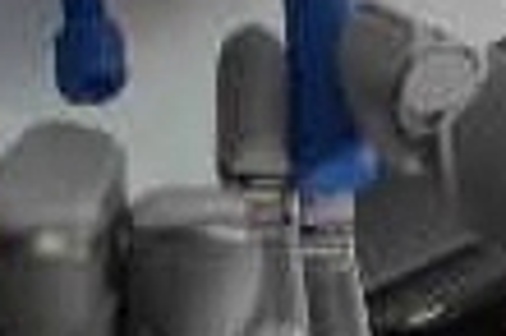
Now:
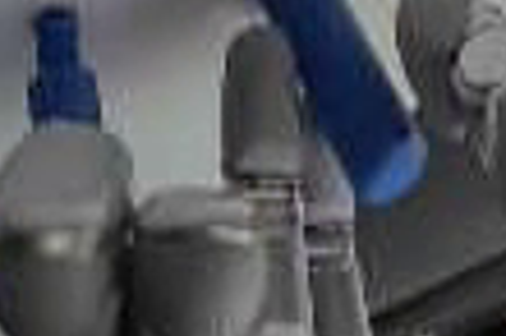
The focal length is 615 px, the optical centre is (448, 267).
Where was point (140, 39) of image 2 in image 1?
[162, 0]
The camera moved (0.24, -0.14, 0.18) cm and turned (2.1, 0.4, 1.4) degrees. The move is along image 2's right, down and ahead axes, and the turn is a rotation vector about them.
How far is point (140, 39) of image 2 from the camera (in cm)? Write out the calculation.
In image 1: (162, 0)
Lens distortion: too large to triangulate
Depth by eye ≈ 11.8 cm
